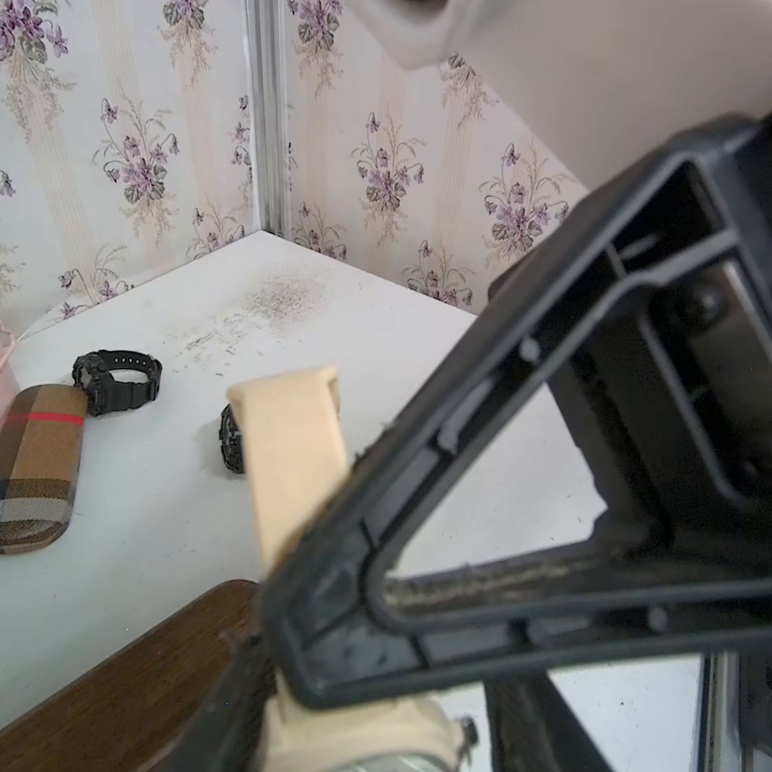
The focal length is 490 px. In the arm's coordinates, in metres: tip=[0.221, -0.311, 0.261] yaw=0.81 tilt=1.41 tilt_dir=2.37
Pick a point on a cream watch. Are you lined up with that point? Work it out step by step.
Cream watch: pixel (292, 467)
Going straight down, the gripper lands at: (386, 646)
Offset right in the image: about -0.016 m
Offset up in the image: about 0.001 m
Image right, in the arm's axes = (cos(yaw), sin(yaw)) = (cos(0.81), sin(0.81)) = (0.689, 0.724)
Image up, in the arm's axes = (-sin(yaw), cos(yaw)) = (-0.724, 0.689)
Move = offset right * image right + offset up * image up = -0.016 * (0.689, 0.724) + 0.001 * (-0.724, 0.689) = (-0.012, -0.011) m
Target = tip + move = (0.221, -0.311) + (-0.012, -0.011) = (0.209, -0.322) m
Distance to move = sqrt((-0.012)^2 + (-0.011)^2) = 0.016 m
Lined up (within 0.02 m)? 0.016 < 0.02, so yes
